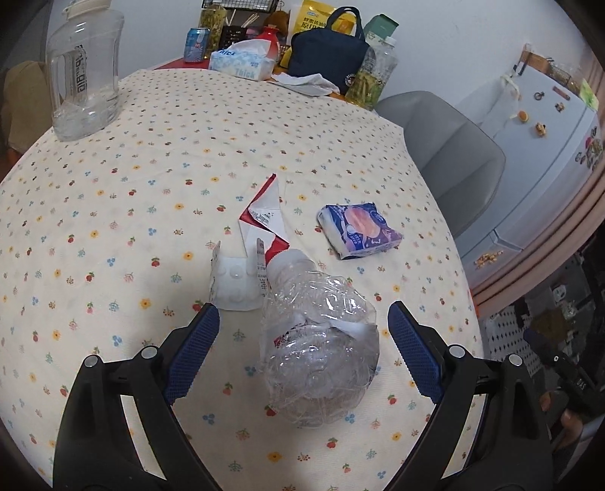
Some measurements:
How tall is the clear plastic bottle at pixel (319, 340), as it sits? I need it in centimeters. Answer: about 4.4 cm
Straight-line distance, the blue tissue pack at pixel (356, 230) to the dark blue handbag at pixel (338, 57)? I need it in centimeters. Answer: about 57.2 cm
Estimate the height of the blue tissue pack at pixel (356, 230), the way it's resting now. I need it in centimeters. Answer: about 2.2 cm
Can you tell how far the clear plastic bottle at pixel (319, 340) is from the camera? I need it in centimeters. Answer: about 11.4 cm
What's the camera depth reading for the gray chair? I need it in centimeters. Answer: about 53.2 cm
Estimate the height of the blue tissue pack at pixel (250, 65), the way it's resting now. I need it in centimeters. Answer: about 6.1 cm
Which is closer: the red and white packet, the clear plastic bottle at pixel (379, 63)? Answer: the red and white packet
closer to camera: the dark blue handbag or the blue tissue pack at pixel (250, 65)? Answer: the blue tissue pack
